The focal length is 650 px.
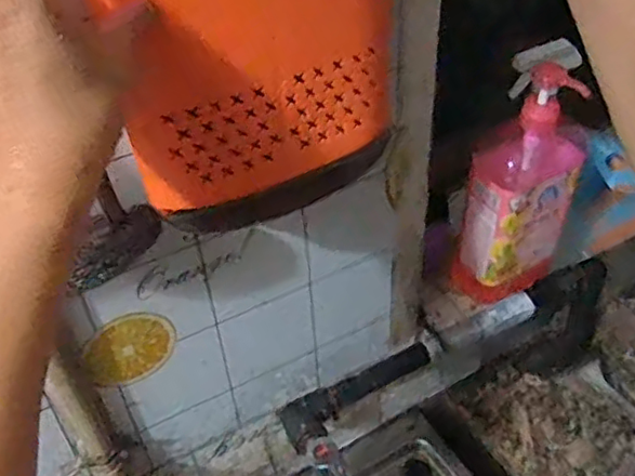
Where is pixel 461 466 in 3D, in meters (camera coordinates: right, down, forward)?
(0.167, 0.265, 0.757)

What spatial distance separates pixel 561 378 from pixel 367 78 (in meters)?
0.572

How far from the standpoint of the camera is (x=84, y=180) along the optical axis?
24.8 centimetres

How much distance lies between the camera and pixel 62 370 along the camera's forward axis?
0.492 metres

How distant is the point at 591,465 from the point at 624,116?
0.575m

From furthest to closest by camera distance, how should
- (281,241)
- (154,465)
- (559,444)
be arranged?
(559,444) → (154,465) → (281,241)

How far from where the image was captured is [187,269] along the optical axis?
50.5 centimetres

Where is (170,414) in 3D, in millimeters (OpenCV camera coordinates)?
(-133, 160, 590)

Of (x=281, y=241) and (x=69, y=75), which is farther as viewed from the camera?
(x=281, y=241)

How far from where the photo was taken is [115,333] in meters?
0.507

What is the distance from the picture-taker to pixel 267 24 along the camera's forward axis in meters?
0.342

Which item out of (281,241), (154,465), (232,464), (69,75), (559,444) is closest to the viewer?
(69,75)

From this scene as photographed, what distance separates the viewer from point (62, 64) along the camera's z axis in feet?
0.801

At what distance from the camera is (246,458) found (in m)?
0.691

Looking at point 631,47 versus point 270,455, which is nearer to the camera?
point 631,47

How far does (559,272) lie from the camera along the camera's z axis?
2.740 ft

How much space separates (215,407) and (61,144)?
1.397 ft

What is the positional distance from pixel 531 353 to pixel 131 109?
0.659 meters

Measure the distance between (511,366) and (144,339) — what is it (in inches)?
19.82

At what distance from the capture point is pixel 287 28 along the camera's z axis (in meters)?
0.349

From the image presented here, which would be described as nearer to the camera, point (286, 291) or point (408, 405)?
point (286, 291)

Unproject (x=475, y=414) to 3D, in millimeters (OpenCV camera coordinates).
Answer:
(190, 213, 786)

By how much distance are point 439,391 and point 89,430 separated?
1.429 feet
